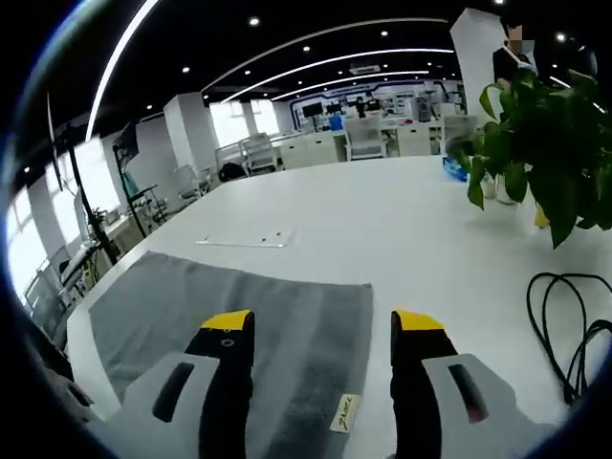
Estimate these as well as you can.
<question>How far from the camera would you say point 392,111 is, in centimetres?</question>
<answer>I'd estimate 534.3 centimetres.</answer>
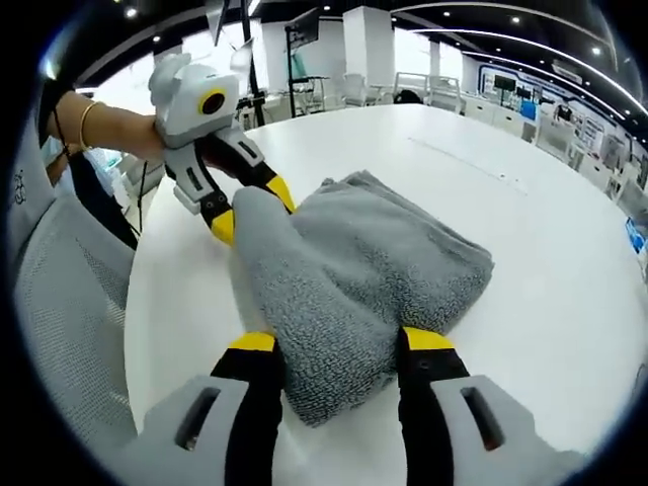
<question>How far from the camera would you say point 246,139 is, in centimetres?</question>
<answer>I'd estimate 20.0 centimetres.</answer>
